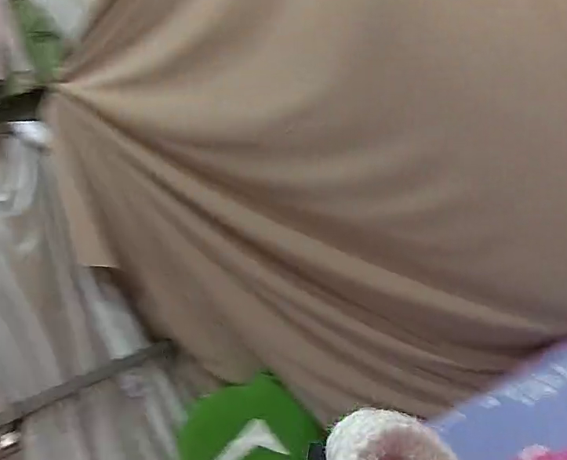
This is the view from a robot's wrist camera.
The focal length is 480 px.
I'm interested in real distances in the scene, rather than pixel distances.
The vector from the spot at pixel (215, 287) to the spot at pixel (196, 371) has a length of 29.1 cm.
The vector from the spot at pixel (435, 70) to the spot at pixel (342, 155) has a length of 19.3 cm.
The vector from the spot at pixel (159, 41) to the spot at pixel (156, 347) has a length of 74.1 cm.
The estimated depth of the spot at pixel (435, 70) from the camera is 62.5 cm.
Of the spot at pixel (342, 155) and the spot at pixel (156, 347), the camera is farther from the spot at pixel (156, 347).
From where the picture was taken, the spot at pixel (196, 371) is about 119.0 cm away.
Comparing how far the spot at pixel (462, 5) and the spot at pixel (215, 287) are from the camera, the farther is the spot at pixel (215, 287).
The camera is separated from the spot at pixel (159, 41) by 91.3 cm.
